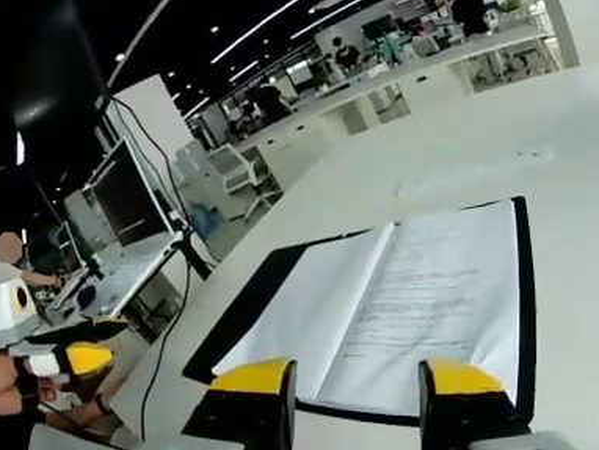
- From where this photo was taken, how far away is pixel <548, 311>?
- About 9.0 in.
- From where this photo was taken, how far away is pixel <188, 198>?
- About 166.0 in.
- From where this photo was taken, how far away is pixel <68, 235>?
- About 51.6 in.
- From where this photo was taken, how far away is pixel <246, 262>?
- About 28.4 in.
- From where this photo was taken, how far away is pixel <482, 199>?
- About 16.9 in.
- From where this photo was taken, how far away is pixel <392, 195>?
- About 24.1 in.
